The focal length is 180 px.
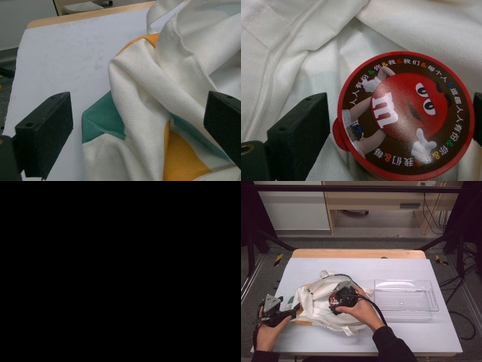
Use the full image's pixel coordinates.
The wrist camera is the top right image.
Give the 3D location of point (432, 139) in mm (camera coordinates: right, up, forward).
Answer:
(30, -20, 74)

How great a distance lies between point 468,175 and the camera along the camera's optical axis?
121 millimetres

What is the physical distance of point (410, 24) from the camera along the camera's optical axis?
13.8 centimetres

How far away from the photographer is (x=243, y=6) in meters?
0.143

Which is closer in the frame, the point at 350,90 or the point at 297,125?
the point at 297,125

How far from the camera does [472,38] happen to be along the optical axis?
11.2 cm

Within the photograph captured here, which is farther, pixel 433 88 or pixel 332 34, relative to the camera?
pixel 332 34

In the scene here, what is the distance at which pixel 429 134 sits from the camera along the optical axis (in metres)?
0.075

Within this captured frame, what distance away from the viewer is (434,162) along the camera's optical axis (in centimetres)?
7.2

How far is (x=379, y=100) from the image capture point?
8.4 centimetres

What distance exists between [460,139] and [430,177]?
2.1cm

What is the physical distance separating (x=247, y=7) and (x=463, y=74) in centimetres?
16.0

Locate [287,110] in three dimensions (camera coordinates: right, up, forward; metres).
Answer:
(-0.052, -0.014, 0.137)

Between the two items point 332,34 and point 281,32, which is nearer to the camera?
point 281,32

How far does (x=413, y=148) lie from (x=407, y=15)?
10.9 cm

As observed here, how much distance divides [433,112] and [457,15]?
4.05 inches

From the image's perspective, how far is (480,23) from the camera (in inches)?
5.48

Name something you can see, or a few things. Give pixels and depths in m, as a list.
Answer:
- red candy tub [406,117]: 0.079 m
